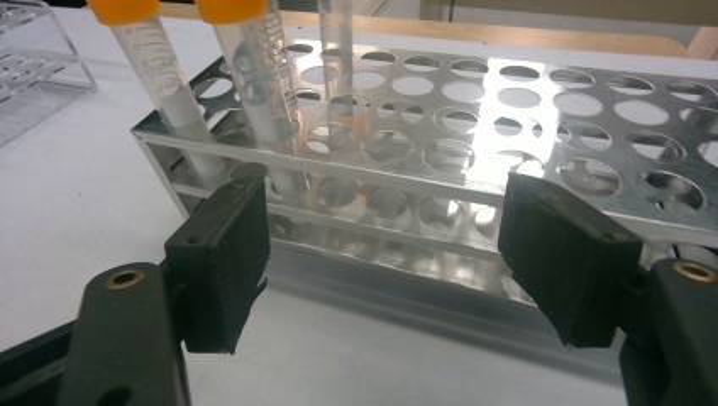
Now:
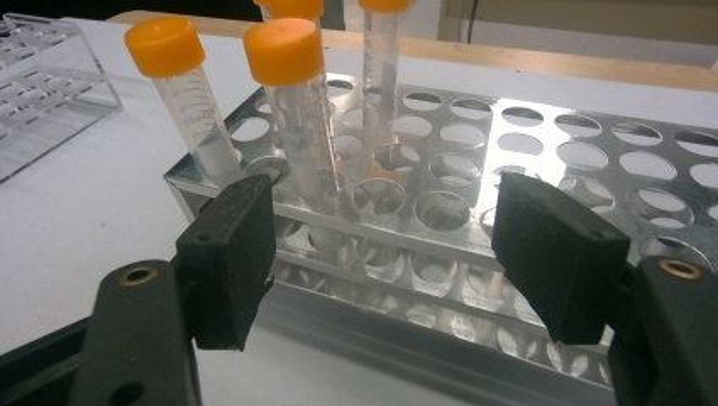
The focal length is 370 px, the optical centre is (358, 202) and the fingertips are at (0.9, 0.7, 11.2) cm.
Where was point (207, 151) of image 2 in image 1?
[171, 104]
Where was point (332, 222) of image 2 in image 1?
[289, 161]
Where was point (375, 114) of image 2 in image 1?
[337, 72]
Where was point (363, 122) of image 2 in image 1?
[325, 80]
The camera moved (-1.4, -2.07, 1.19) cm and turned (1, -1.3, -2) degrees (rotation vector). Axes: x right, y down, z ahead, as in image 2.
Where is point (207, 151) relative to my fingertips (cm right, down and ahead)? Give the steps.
Match in image 1: (171, 104)
Lens distortion: small
Corrected for the turn = (171, 104) rotated by (-1, 1.3, 2) degrees = (186, 106)
Shift in y = 106 - 151 = -45 px
Pixels from centre = 106 - 202 = -96 px
Depth = (focal length × move down - pixels from centre × move ahead) / shift = (370 × (-2.07) - (-96) × 1.19) / (-45) = (-765.9 - (-114.24)) / (-45) = -651.66 / (-45) = 14.5 cm
Right of the camera = (x - centre x) × depth / focal length = (207 - 358) × 14.5 / 370 = -5.9 cm
Down from the camera = (y - centre y) × depth / focal length = (151 - 202) × 14.5 / 370 = -2.0 cm
From the fingertips = (right, down, depth) - fingertips = (-5.9, -2.0, 14.5) - (0.9, 0.7, 11.2) = (-6.8, -2.7, 3.3) cm
Is that point where the fingertips would close? no
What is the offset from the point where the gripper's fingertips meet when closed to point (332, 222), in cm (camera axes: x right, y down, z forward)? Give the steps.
Match in image 1: (289, 161)
Lens distortion: small
Corrected for the turn = (289, 161) rotated by (-1, 1.3, 2) degrees = (299, 165)
Shift in y = 165 - 222 = -57 px
Pixels from centre = 165 - 202 = -37 px
Depth = (focal length × move down - pixels from centre × move ahead) / shift = (370 × (-2.07) - (-37) × 1.19) / (-57) = (-765.9 - (-44.03)) / (-57) = -721.87 / (-57) = 12.7 cm
Right of the camera = (x - centre x) × depth / focal length = (332 - 358) × 12.7 / 370 = -0.9 cm
Down from the camera = (y - centre y) × depth / focal length = (222 - 202) × 12.7 / 370 = 0.7 cm
From the fingertips = (right, down, depth) - fingertips = (-0.9, 0.7, 12.7) - (0.9, 0.7, 11.2) = (-1.8, 0.0, 1.5) cm
Is that point where the fingertips would close? maybe
